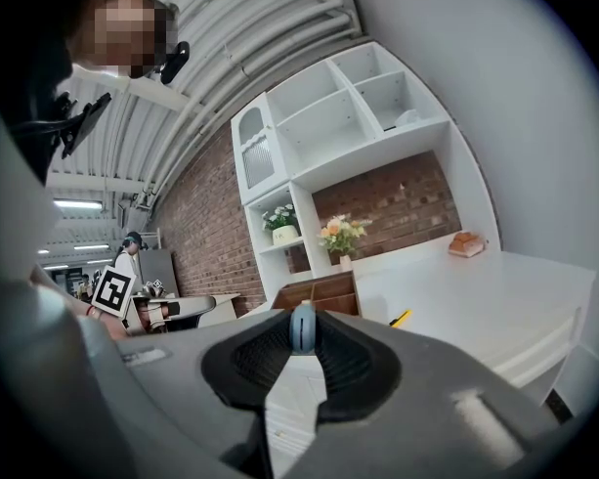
Query: Estimate how far from the lens the box seen at (401,320) is. Use cm. Round it.
Result: Roughly 25 centimeters
Query: camera to pixel (254,311) distance pls
Use cm. Round it.
Result: Roughly 59 centimeters
Query: What depth does the camera see pixel (276,186) at? Use cm. Round it.
Result: Roughly 63 centimeters
Query: please estimate depth for pixel (276,145)
Use cm. Round it.
Result: Roughly 61 centimeters
Query: Give me the range from the camera to pixel (365,305). Use cm. Round it.
Result: Roughly 38 centimeters
Query: What depth would a depth sensor at the camera report for pixel (248,105)? Use cm. Round it.
Result: Roughly 70 centimeters
Query: From the viewpoint of this shot, is pixel (406,122) under 90 centimeters away?
Result: Yep
Query: Camera distance of pixel (418,283)? Use cm. Round it.
Result: Roughly 38 centimeters
